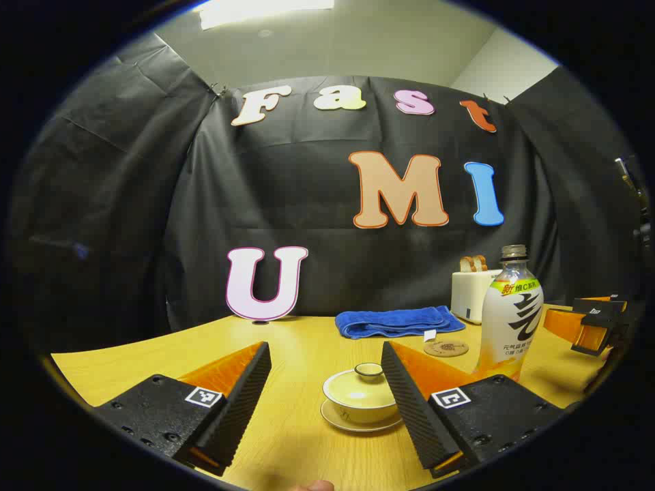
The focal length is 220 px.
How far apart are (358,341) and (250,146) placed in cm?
89.9

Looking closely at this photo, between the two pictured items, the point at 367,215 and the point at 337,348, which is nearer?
the point at 337,348

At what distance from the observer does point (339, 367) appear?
30.1cm

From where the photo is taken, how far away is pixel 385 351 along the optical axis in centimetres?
13.3

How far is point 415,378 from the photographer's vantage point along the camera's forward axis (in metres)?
0.088

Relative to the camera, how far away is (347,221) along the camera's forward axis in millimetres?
739

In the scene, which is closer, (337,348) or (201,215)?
(337,348)

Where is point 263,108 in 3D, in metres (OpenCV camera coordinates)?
(-0.312, -0.764, 0.841)

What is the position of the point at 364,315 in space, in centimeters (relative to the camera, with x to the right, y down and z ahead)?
(10.4, 22.0, 57.2)

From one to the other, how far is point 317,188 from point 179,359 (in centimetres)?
71.3

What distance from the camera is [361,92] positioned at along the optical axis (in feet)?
2.578

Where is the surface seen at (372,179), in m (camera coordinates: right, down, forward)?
(0.156, -0.265, 0.723)

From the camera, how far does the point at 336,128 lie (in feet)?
2.565

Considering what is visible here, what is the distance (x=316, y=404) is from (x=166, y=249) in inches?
31.42

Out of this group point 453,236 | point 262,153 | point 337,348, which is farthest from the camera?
point 262,153

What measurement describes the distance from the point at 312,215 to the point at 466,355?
65.6 cm

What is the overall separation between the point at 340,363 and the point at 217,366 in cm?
28.3

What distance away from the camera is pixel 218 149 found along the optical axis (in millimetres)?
781

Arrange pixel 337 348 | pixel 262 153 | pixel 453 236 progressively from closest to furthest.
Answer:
1. pixel 337 348
2. pixel 453 236
3. pixel 262 153

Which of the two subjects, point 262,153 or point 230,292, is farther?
point 262,153

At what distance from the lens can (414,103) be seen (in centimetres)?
74.0

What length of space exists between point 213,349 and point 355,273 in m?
0.511

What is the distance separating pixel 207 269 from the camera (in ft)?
2.336
